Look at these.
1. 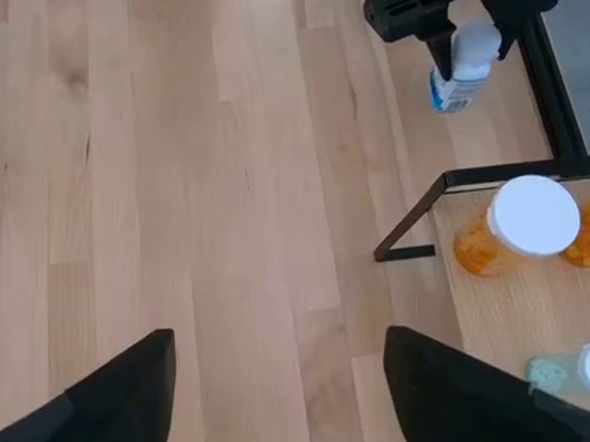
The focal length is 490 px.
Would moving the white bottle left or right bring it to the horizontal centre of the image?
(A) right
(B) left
B
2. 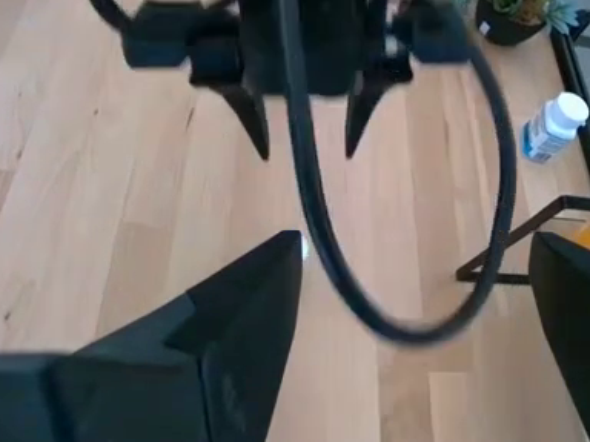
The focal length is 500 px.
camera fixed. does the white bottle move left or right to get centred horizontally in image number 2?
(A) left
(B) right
A
